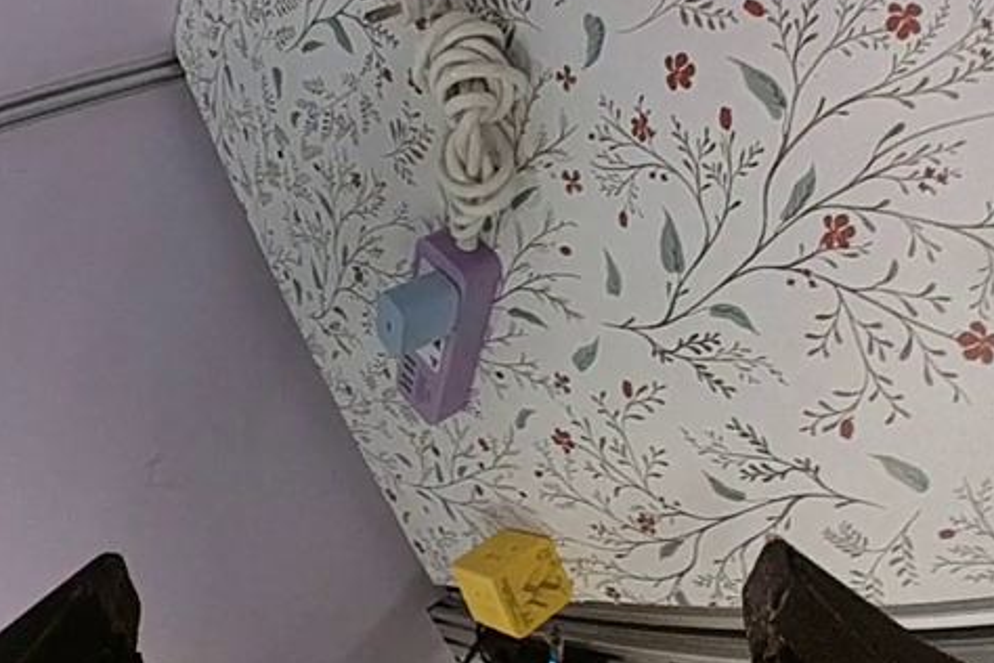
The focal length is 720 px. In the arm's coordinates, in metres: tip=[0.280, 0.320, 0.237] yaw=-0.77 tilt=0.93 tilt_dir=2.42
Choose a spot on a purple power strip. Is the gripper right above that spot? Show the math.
Purple power strip: pixel (437, 376)
Going straight down, the gripper lands at: (939, 194)
Offset right in the picture ≈ -0.266 m
Offset up in the picture ≈ -0.220 m
Picture right, in the arm's axes = (cos(yaw), sin(yaw)) = (cos(-0.77), sin(-0.77)) = (0.718, -0.696)
Picture up, in the arm's axes = (-sin(yaw), cos(yaw)) = (0.696, 0.718)
Move = offset right × picture right + offset up × picture up = -0.266 × (0.718, -0.696) + (-0.220) × (0.696, 0.718) = (-0.344, 0.027) m
Goal = tip + move = (0.280, 0.320) + (-0.344, 0.027) = (-0.064, 0.347) m
Length of the move = √((-0.344)² + 0.027²) = 0.345 m
Lined up (within 0.02 m)? 0.345 ≥ 0.02, so no
